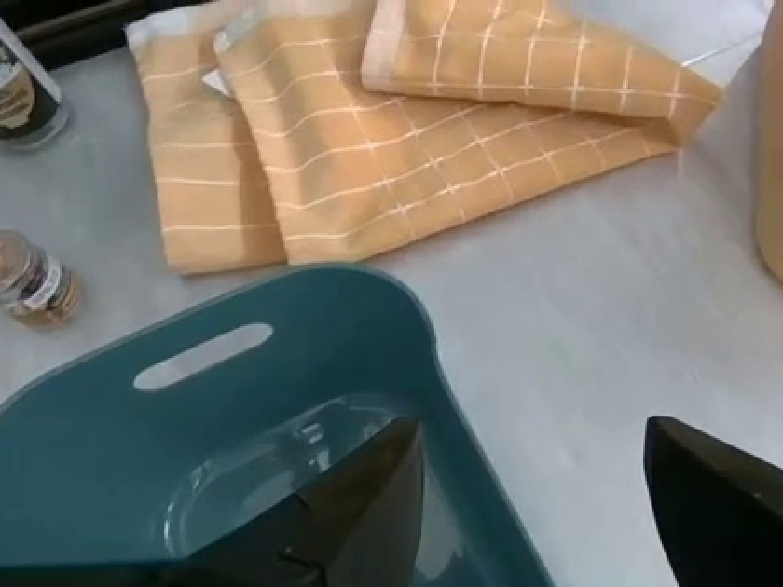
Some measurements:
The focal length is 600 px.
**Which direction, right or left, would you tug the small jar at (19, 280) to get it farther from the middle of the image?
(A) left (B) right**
A

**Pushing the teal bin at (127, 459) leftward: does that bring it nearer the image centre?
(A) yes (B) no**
B

